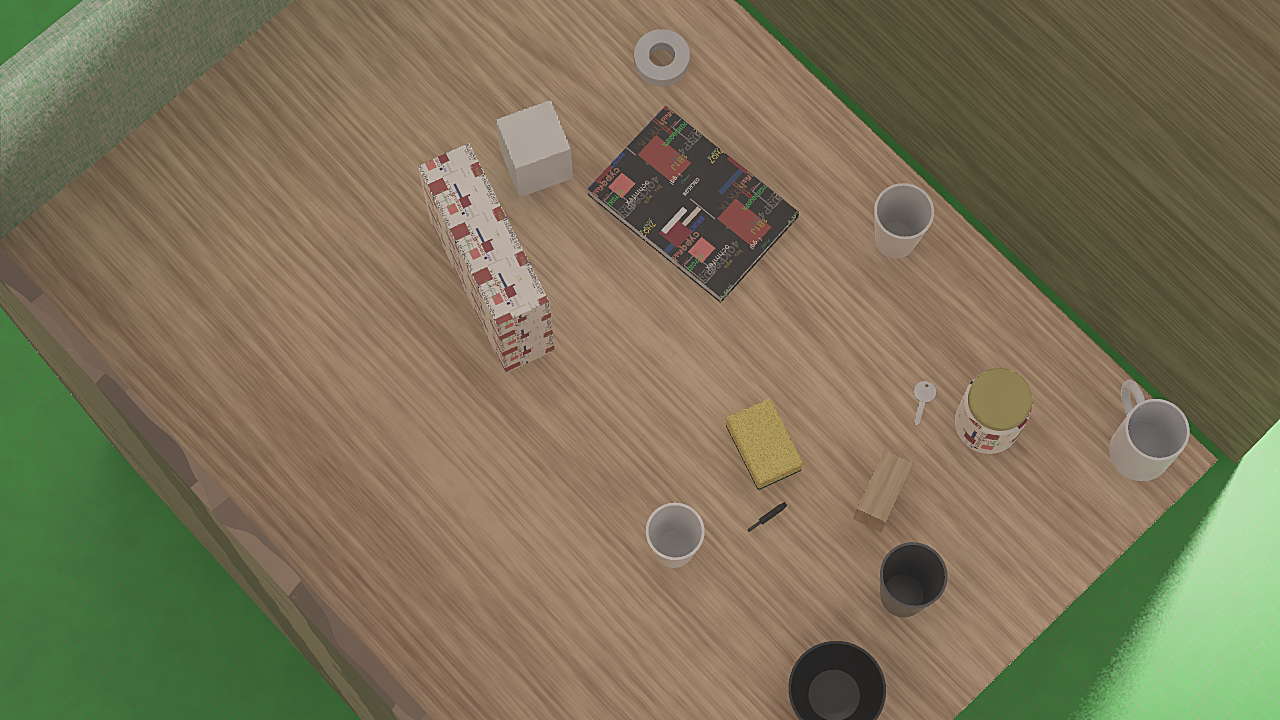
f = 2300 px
The plug located at column 769, row 515 from the cup located at column 674, row 534, distance (metres)?

It comes to 0.11 m.

The point at column 525, row 354 from the book located at column 693, row 203, distance (metres)?

It comes to 0.28 m.

The point at column 1023, row 115 from the point at column 640, row 555, distance (metres)?

It comes to 0.99 m.

